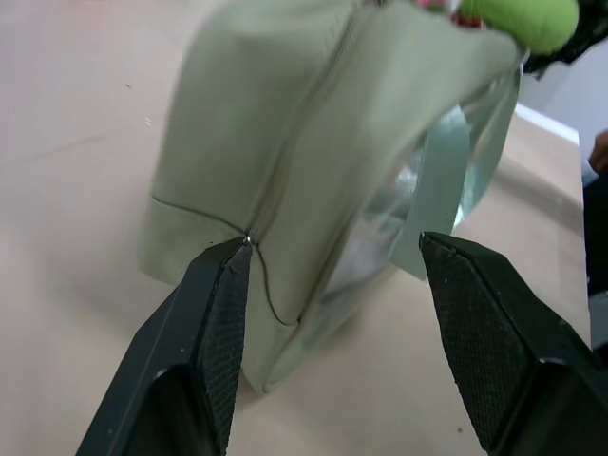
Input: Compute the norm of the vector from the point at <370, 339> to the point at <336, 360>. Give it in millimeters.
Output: 28
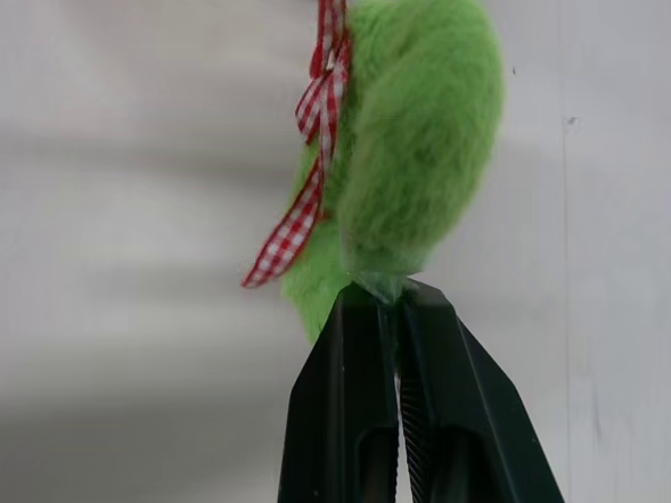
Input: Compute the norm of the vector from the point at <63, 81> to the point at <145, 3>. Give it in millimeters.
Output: 36
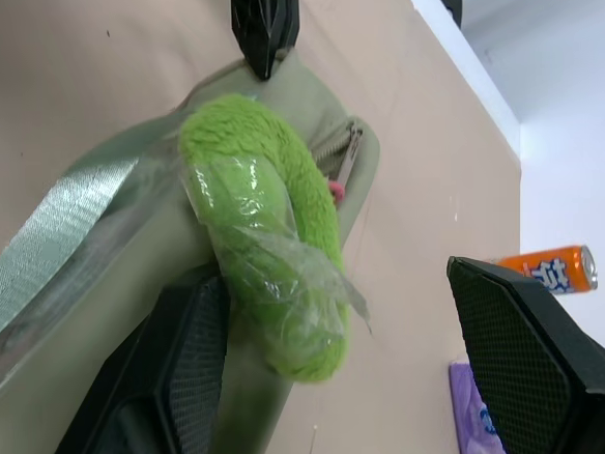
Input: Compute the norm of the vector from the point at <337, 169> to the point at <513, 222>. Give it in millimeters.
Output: 660
